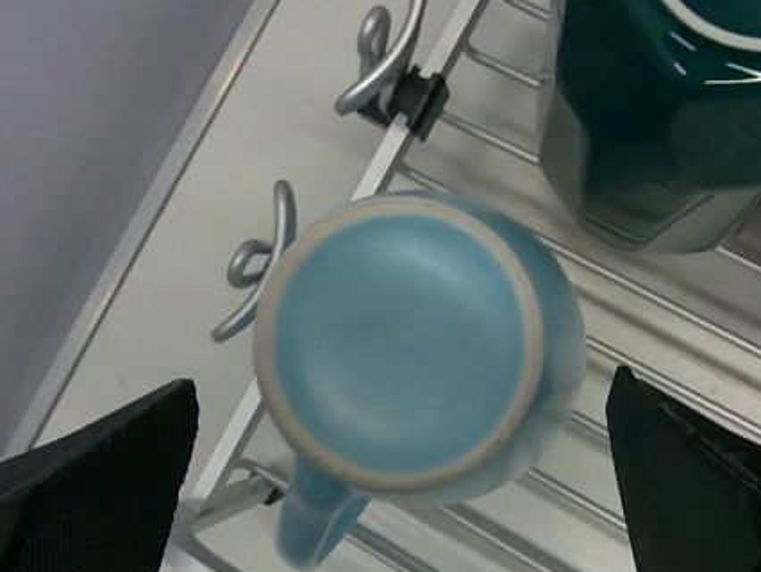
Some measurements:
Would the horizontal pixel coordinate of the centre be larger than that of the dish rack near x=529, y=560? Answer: No
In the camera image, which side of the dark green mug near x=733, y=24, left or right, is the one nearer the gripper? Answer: Left
